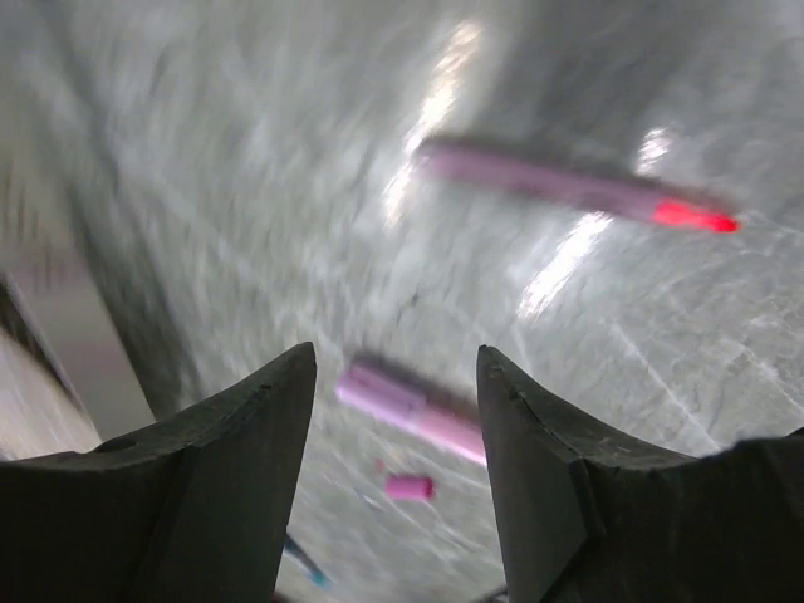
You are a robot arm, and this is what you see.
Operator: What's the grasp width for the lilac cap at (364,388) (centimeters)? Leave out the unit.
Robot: 2.0
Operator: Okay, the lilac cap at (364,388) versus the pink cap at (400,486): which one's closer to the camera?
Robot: lilac cap
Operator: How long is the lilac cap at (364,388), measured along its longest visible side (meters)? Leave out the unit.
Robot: 0.041
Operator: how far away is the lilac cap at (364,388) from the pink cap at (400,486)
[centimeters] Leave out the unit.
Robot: 10.1
